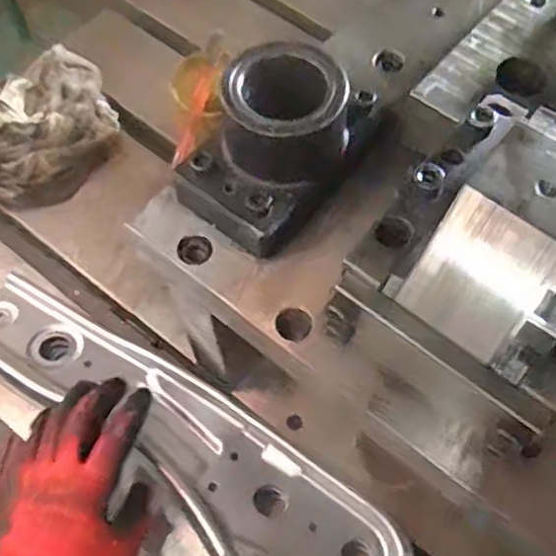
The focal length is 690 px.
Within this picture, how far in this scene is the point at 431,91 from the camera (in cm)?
41.1

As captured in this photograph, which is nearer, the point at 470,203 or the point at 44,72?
the point at 470,203

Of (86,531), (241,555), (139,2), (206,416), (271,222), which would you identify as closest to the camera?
(271,222)

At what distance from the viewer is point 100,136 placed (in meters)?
0.721

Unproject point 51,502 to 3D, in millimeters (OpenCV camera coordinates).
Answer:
(-146, 145, 461)

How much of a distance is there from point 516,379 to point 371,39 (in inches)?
11.13

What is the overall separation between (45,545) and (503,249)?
338mm

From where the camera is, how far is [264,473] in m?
0.549

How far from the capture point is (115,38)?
87.8 cm

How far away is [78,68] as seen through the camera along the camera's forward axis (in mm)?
773

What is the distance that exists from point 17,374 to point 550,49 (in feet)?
1.613

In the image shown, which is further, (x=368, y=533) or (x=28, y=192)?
(x=28, y=192)

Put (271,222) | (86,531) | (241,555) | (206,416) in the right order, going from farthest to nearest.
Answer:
(206,416) > (241,555) > (86,531) > (271,222)

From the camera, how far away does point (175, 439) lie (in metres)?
0.550

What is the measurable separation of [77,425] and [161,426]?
0.256ft

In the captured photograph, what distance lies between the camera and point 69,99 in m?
0.723

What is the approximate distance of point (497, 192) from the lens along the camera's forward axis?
1.040ft

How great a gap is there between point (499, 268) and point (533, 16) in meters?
0.211

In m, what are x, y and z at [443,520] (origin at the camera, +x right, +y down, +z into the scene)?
(0.128, 0.187, 0.529)

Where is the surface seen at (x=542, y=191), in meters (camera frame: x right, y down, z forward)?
(0.124, -0.041, 0.317)

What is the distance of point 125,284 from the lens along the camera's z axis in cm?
67.9

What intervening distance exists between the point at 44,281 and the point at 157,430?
22.9 cm

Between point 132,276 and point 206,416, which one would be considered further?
point 132,276
